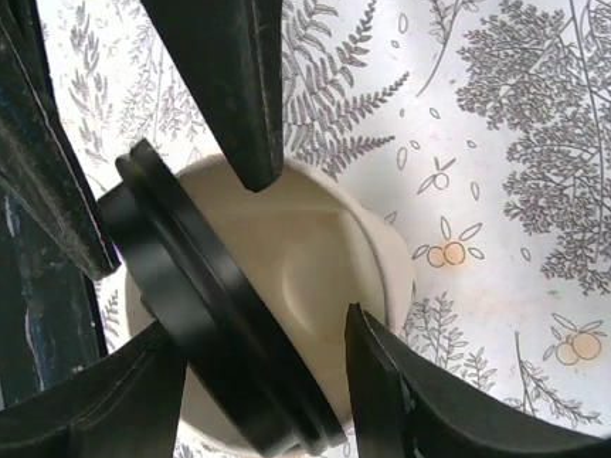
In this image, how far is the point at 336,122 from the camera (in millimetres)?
270

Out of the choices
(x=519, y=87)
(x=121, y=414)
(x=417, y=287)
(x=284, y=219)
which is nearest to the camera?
(x=121, y=414)

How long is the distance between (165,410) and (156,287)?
27 millimetres

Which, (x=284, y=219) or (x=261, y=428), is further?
(x=284, y=219)

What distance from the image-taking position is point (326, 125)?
0.273 m

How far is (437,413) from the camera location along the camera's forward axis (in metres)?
0.080

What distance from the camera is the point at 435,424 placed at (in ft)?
0.248

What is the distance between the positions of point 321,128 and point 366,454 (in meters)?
0.185

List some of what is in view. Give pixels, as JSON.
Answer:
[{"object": "cup", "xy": [314, 257]}]

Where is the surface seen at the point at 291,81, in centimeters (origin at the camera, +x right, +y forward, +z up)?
(-0.7, 28.2, 7.4)

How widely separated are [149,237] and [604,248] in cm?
17.6

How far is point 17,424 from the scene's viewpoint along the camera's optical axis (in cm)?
7.0

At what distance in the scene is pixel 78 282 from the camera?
1.207 feet

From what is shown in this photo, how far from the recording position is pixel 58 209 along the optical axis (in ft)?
0.334

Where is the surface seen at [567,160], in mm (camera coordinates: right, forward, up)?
(101, 221, 26)

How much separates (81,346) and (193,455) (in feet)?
0.376

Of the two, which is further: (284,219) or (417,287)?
(417,287)

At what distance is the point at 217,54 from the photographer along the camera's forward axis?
0.408 ft
